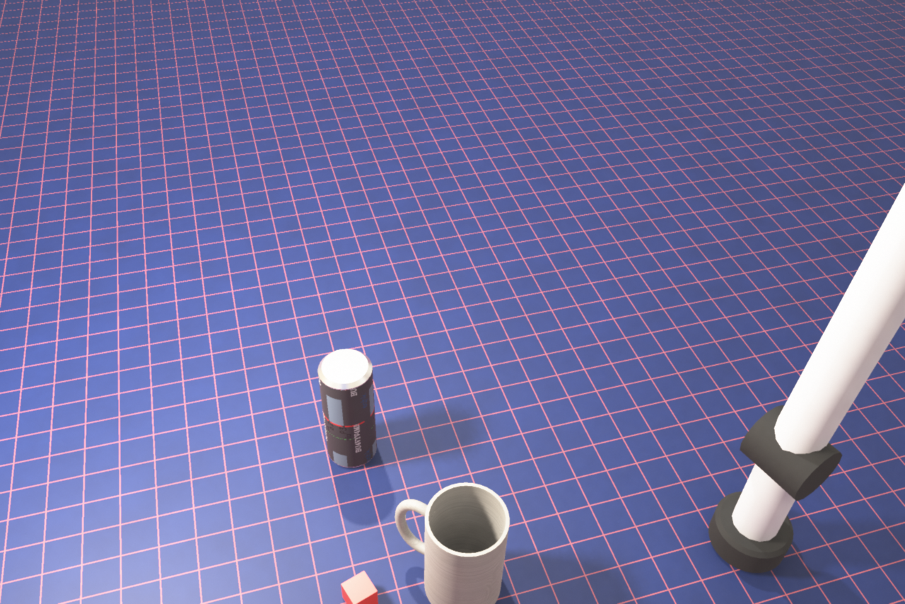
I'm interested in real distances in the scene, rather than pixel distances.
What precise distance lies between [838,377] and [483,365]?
43.9 cm

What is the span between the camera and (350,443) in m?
0.85

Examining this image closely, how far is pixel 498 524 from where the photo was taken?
2.452 feet

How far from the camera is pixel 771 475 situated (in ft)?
2.38

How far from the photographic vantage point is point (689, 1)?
1794 mm

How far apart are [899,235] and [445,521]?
0.45m

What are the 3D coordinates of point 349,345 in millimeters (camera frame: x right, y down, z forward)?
(-126, 53, 1014)

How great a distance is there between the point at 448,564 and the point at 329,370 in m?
0.22

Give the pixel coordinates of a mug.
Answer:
(461, 531)

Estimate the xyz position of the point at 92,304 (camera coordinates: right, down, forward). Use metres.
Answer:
(-0.457, 0.003, 1.054)

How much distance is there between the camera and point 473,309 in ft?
3.50

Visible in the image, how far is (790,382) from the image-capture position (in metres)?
0.99

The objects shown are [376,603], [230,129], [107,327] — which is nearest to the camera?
[376,603]

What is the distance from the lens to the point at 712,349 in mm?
1027

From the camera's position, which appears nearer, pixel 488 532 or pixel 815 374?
pixel 815 374

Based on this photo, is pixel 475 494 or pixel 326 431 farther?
pixel 326 431

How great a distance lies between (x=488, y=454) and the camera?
0.90m

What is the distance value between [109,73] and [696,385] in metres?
1.16
